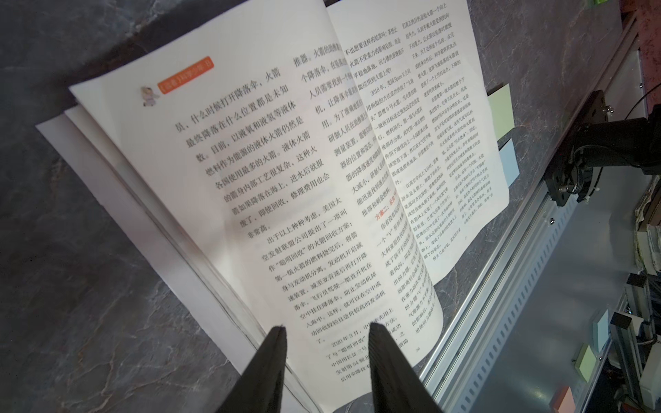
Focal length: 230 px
Dragging both straight at the camera, does the book located at (297,138) reach it before the green sticky note located at (499,98)? -> yes
If the green sticky note located at (499,98) were reflected across the gripper in the camera view, which side of the gripper would it end up on, right or left? -> left
If a person has spotted the green sticky note located at (499,98), is looking rightward in the picture the right advice for finding the book located at (297,138)? -> no
With focus locked on the green sticky note located at (499,98), does the book located at (297,138) sit in front of the focus or behind the focus? -> in front of the focus
